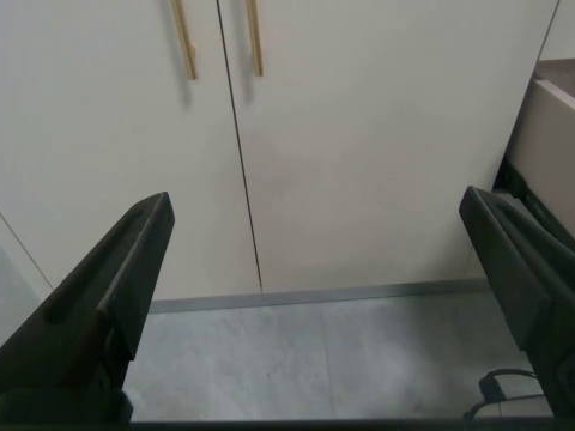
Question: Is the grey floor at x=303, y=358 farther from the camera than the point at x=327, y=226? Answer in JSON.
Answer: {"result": true}

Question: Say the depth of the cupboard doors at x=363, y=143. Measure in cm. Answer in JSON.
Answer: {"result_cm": 55.9}

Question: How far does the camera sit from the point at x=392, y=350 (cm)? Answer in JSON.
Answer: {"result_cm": 77.5}

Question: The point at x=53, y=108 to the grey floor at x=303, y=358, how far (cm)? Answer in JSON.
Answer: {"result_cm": 60.0}

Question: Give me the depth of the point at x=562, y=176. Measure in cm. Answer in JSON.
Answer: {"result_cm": 49.8}

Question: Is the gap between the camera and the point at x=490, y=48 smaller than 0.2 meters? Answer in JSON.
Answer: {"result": false}

